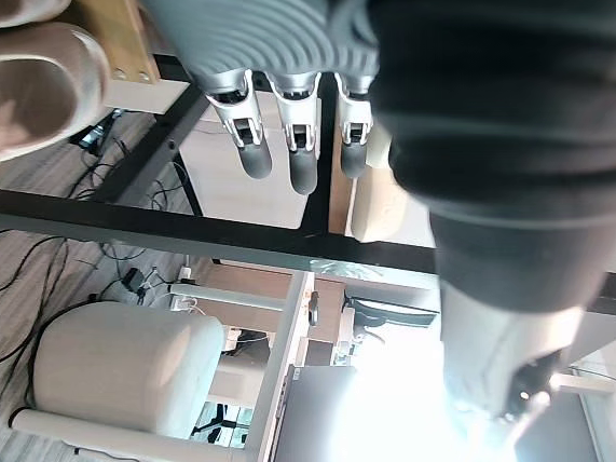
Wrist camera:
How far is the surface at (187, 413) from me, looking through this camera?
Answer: 0.921 m.
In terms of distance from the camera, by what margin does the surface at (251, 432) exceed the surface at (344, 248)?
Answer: 0.588 m.
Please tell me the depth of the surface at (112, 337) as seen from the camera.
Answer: 0.882 m.
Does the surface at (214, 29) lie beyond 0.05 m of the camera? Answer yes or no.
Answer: Yes.
